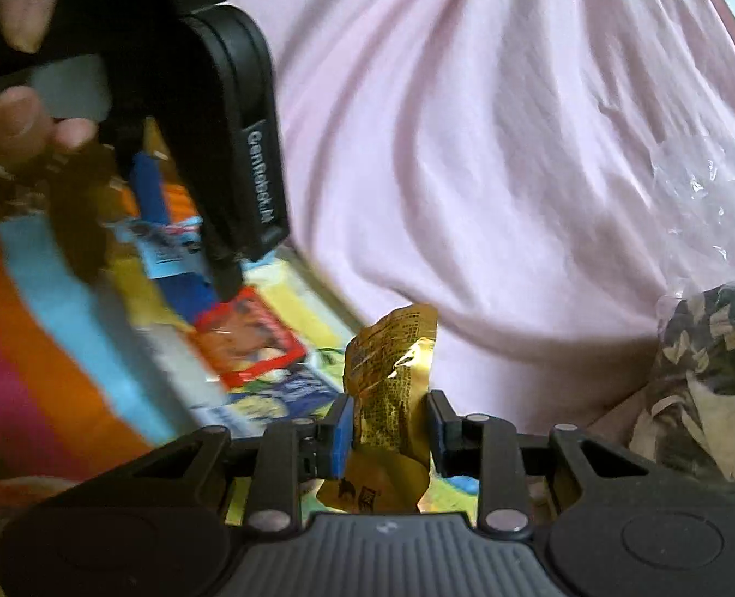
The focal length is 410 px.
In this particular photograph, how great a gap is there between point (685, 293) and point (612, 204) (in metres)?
0.153

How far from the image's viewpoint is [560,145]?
0.414 metres

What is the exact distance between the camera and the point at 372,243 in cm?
42.2

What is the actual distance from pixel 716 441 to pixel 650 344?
0.207m

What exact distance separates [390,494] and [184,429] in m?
0.135

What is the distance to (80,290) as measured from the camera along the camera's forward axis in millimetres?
223

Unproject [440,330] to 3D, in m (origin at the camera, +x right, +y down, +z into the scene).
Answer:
(0.080, 0.036, 0.440)

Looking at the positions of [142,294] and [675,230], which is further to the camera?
[675,230]

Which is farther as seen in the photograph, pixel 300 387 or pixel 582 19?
pixel 582 19

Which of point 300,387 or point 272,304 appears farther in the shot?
point 272,304

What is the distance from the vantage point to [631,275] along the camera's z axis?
436 millimetres

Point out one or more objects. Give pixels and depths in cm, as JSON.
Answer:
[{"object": "pink garment", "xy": [494, 145], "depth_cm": 43.2}, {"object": "crumpled gold foil packet", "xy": [391, 385], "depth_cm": 13.3}]

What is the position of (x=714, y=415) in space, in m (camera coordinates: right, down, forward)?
(0.297, 0.100, 0.242)

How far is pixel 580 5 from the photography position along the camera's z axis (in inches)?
15.86

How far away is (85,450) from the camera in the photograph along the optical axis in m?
0.160

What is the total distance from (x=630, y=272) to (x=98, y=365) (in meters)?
0.550

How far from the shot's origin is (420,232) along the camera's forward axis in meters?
0.427

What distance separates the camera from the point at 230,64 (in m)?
0.087
